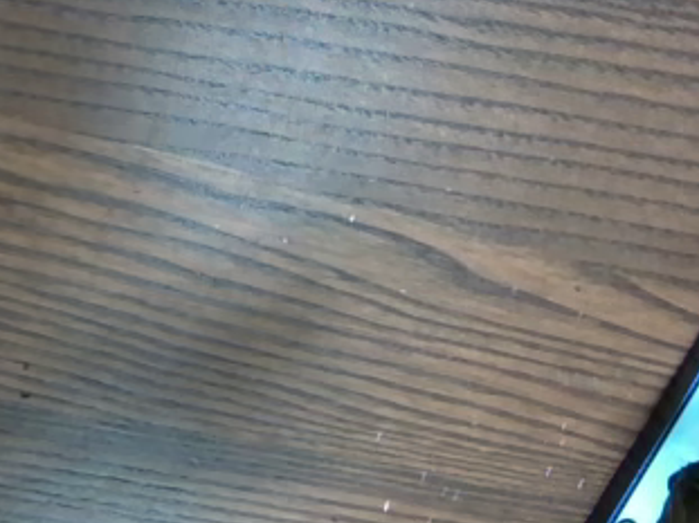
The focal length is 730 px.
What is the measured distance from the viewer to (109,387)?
190mm

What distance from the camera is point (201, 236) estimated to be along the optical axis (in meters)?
0.191

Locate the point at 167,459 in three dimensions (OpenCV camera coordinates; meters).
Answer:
(-0.051, 0.055, 0.199)

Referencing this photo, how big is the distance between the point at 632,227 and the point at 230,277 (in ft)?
0.403

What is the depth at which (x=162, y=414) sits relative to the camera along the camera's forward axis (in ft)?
0.643

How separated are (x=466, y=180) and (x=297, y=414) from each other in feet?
0.268

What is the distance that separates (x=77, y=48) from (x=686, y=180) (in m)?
0.181

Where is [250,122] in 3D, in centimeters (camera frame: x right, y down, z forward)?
(-2.6, -3.6, 19.0)

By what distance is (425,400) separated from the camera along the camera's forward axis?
22.0 cm

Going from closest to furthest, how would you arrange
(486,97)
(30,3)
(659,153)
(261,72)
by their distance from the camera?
(30,3), (261,72), (486,97), (659,153)

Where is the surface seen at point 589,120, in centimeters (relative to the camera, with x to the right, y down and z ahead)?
(6.8, -4.1, 22.1)

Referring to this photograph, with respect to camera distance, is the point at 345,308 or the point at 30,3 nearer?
the point at 30,3

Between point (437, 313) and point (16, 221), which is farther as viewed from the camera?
point (437, 313)

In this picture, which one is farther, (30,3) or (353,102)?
(353,102)

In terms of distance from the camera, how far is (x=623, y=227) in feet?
0.757

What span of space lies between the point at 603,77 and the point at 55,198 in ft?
0.515

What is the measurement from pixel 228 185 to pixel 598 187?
0.110 m

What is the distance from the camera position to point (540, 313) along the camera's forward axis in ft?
0.745

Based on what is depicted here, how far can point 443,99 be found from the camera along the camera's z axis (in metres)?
0.206

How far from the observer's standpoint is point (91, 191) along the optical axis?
0.180 m

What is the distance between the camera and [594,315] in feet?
0.765

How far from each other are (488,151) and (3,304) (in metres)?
0.139

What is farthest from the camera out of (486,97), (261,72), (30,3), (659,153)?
(659,153)
